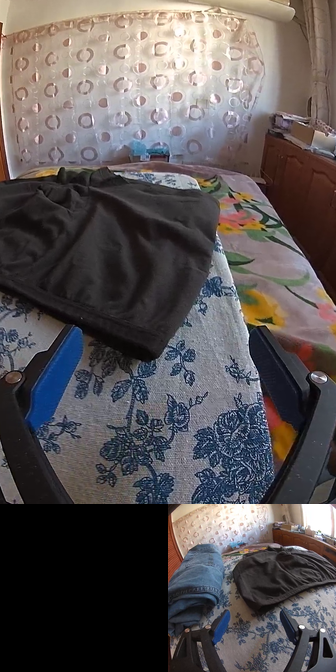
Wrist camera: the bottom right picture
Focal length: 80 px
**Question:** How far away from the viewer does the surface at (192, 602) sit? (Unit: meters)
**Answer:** 0.114 m, roughly.

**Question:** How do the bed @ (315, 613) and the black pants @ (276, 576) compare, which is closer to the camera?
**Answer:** The bed is closer.

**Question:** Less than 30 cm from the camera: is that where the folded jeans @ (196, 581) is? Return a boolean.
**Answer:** True

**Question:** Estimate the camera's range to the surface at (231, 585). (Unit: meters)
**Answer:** Its depth is about 0.206 m.

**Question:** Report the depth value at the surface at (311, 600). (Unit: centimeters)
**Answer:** It's roughly 13.6 cm from the lens.

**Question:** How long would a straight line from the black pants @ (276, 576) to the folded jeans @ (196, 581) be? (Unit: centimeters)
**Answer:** Estimated: 17.4 cm.

